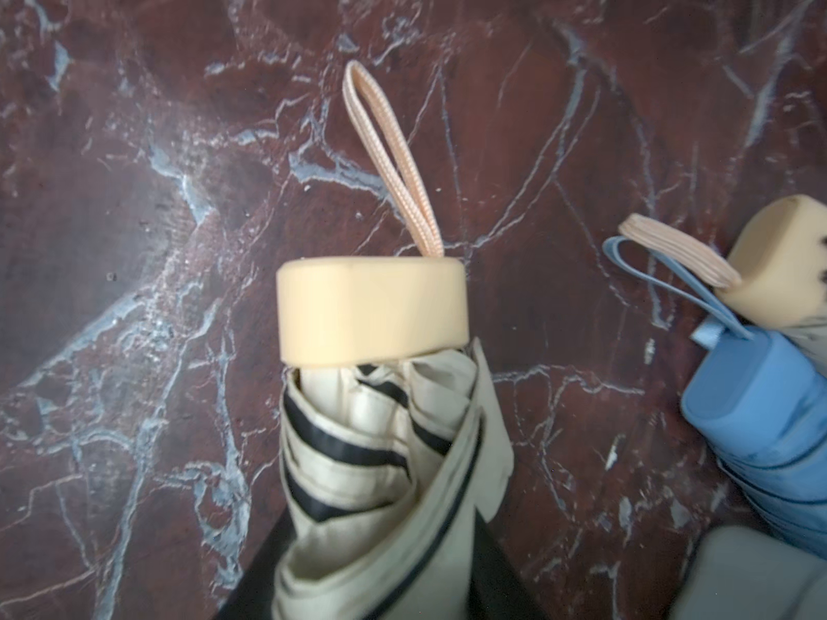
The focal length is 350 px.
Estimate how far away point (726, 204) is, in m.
0.18
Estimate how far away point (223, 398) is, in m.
0.14
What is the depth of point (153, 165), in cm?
13.2
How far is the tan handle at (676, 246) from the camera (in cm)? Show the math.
True size ≈ 5.7 cm
Opposite edges: (627, 218), (740, 283)
Size in pixels = sqrt((740 - 627)^2 + (283 - 218)^2) = 130 px
Depth = focal length * true size / size in pixels = 350 * 5.7 / 130 = 15.3 cm
